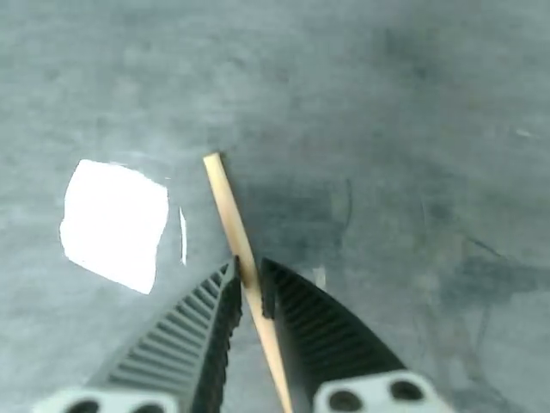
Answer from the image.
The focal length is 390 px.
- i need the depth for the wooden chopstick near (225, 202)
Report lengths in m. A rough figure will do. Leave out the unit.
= 0.12
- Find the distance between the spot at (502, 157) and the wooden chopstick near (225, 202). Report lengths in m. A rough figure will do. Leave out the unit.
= 0.08
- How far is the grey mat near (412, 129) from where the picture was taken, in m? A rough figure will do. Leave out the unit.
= 0.11
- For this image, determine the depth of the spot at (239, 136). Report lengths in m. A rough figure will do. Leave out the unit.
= 0.11
